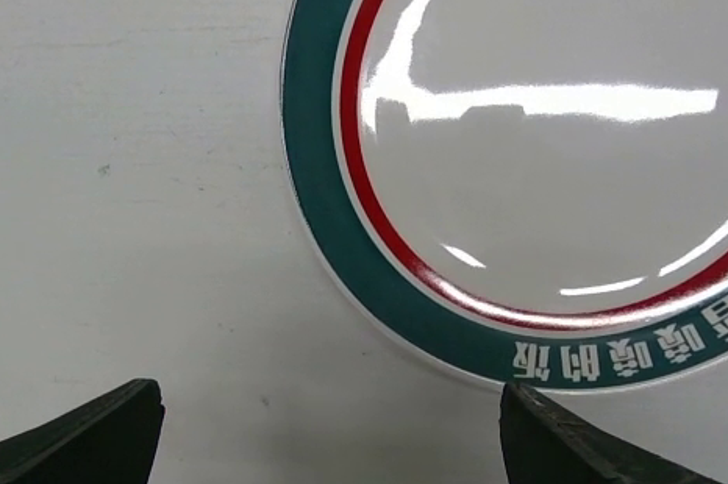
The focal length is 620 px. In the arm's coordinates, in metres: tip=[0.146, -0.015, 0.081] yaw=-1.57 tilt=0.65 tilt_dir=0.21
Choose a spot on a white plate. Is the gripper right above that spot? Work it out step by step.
White plate: at (574, 164)
Spot straight below the gripper: (367, 323)
Error right in the image ≈ 0.065 m
Error up in the image ≈ 0.054 m
Image right, in the arm's axes = (cos(yaw), sin(yaw)) = (cos(-1.57), sin(-1.57)) = (0.001, -1.000)
Image up, in the arm's axes = (-sin(yaw), cos(yaw)) = (1.000, 0.001)
Move = error right · image right + error up · image up = 0.065 · (0.001, -1.000) + 0.054 · (1.000, 0.001) = (0.054, -0.065) m
Goal = tip + move = (0.146, -0.015) + (0.054, -0.065) = (0.200, -0.080) m
Distance to move = √(0.054² + (-0.065)²) = 0.085 m
Lined up (within 0.02 m)? 0.085 ≥ 0.02, so no
